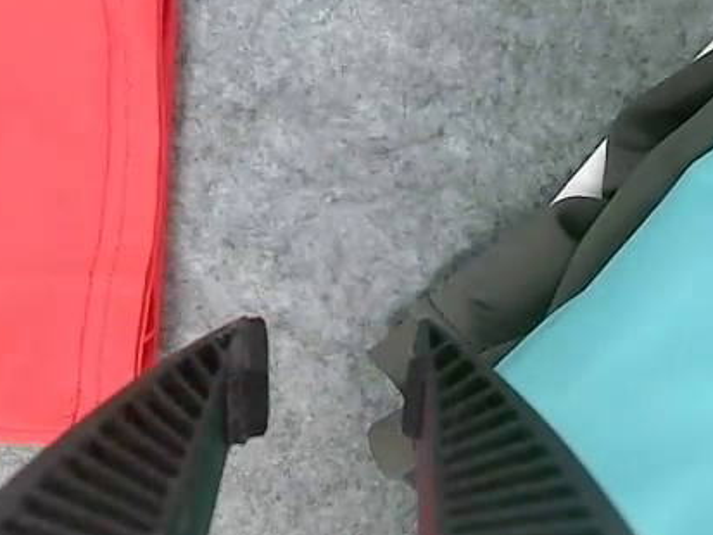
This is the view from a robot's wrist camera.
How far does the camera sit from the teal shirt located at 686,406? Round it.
Approximately 21 centimetres

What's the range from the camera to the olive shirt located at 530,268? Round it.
Approximately 23 centimetres

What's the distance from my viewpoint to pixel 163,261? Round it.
Approximately 25 centimetres

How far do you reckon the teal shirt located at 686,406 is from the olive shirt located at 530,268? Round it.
Approximately 5 centimetres

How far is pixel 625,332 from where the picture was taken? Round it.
Approximately 21 centimetres

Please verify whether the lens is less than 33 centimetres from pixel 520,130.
Yes

